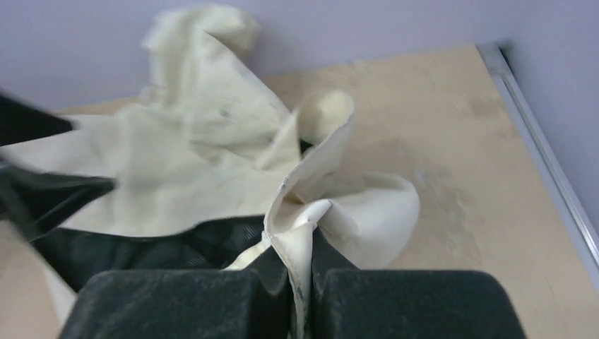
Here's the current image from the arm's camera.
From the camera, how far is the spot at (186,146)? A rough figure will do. approx. 46 centimetres
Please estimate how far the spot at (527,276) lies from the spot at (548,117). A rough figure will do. approx. 26 centimetres
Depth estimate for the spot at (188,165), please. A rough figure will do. approx. 45 centimetres
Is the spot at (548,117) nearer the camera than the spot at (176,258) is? no
